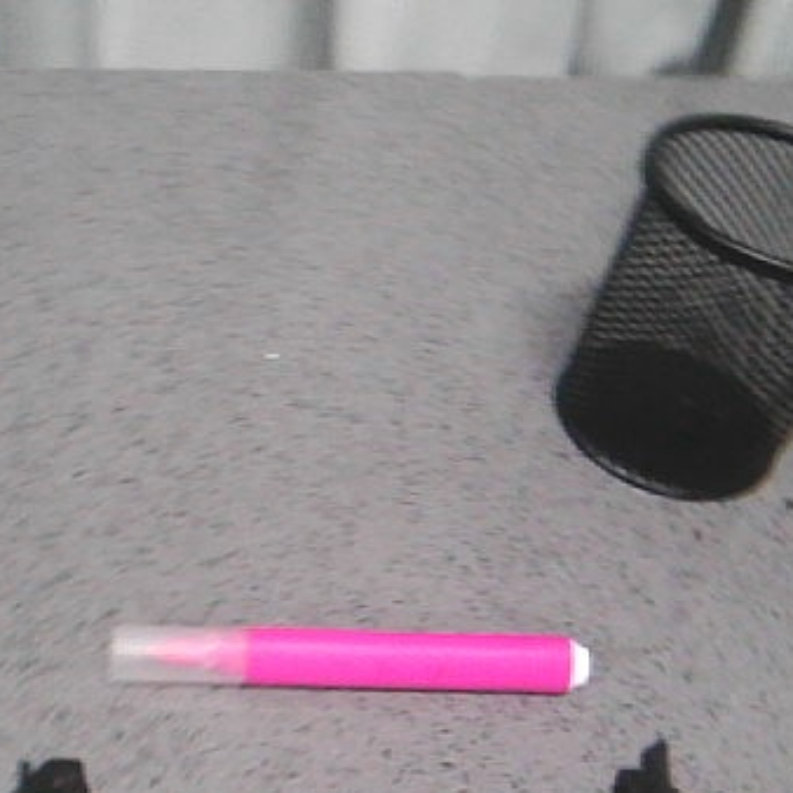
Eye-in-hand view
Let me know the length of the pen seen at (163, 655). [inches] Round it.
About 5 inches.

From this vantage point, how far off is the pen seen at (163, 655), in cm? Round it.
Roughly 31 centimeters.

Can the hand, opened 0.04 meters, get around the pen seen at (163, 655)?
Yep.

